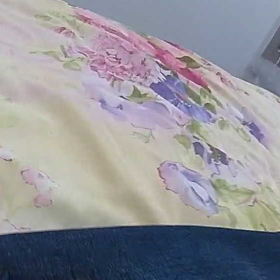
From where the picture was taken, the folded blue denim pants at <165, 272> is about 17.8 centimetres away.
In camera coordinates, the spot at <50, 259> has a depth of 14.7 centimetres.
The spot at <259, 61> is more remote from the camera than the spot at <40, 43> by 179.3 centimetres.
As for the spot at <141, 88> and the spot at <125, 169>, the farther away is the spot at <141, 88>.
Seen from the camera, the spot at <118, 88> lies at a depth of 45.9 centimetres.
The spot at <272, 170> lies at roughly 53.2 centimetres from the camera.
